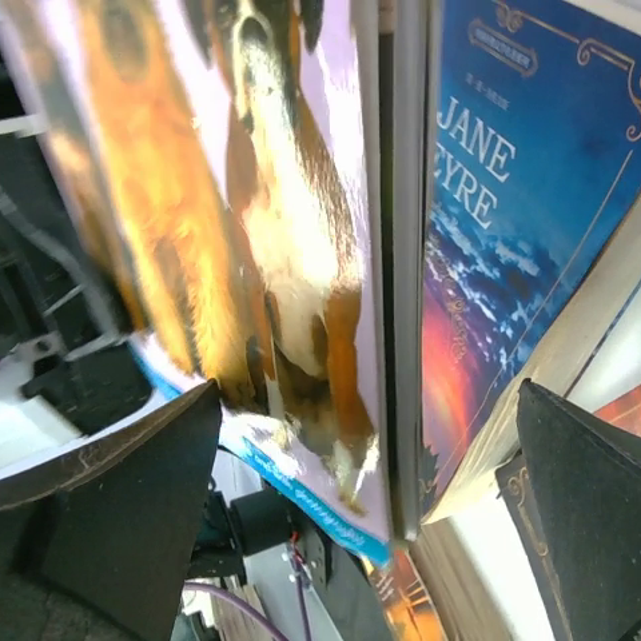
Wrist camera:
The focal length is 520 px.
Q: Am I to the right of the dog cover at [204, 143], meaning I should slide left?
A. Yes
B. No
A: A
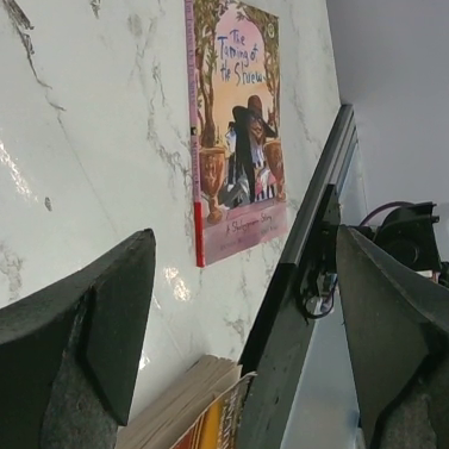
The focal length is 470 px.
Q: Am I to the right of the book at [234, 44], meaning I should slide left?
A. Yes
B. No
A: A
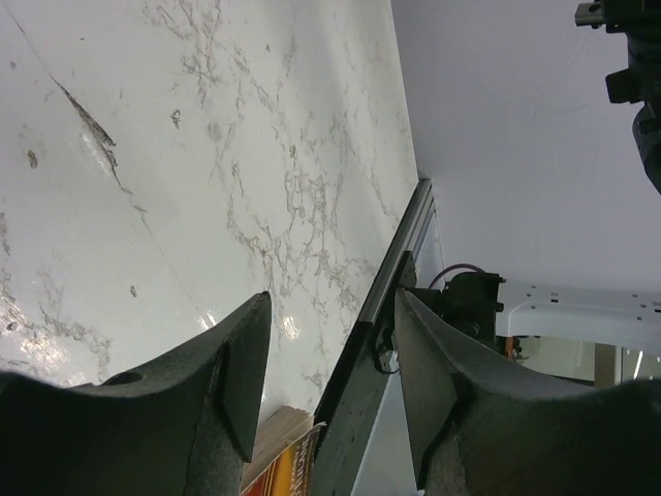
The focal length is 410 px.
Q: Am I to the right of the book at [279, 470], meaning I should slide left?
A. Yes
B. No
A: A
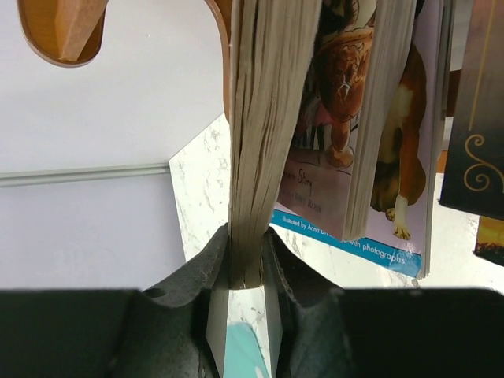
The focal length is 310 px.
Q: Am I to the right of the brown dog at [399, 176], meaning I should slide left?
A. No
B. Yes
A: A
